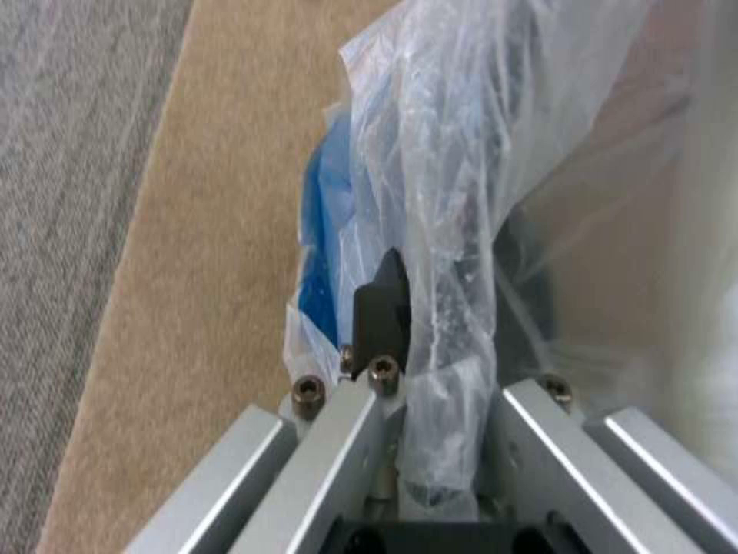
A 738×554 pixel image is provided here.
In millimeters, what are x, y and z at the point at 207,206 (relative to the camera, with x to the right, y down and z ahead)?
(-166, -57, 382)

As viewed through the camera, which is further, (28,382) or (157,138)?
(157,138)

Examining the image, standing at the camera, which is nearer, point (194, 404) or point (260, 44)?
point (194, 404)

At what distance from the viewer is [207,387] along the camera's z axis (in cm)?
33.6

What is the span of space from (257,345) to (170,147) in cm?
19.3

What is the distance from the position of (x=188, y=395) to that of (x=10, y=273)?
204mm

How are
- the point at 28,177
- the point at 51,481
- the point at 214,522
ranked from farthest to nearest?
the point at 28,177, the point at 51,481, the point at 214,522

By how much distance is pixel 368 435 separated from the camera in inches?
3.35

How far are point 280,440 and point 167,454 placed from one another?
0.297 meters

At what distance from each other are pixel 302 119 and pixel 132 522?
328 mm

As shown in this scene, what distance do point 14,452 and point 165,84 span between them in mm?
308

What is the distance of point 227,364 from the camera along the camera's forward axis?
342 millimetres

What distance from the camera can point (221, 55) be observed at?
1.423ft

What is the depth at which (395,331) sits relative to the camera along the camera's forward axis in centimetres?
11.3

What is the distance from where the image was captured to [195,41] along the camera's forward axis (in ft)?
1.434

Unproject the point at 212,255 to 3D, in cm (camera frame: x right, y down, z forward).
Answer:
(-15.5, -1.8, 36.8)

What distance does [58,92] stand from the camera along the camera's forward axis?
16.37 inches

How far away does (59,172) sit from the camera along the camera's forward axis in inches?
15.31

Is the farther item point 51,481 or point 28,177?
point 28,177

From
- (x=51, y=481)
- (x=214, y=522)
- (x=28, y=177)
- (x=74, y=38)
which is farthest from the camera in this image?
(x=74, y=38)

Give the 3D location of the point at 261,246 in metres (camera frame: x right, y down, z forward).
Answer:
(-0.108, -0.025, 0.375)

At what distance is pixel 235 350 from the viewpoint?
1.135 feet

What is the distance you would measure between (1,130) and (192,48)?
21.0 cm
